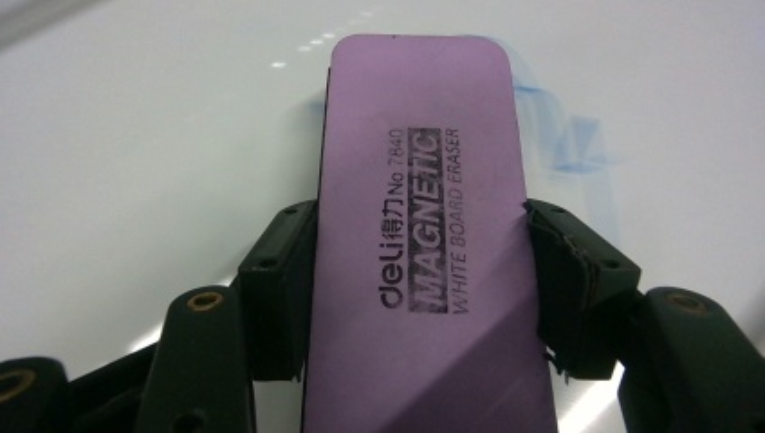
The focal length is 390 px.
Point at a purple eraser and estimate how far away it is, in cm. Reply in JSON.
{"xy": [426, 361], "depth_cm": 7.4}
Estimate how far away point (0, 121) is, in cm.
13.7
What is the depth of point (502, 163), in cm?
9.0
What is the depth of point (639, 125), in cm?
13.6
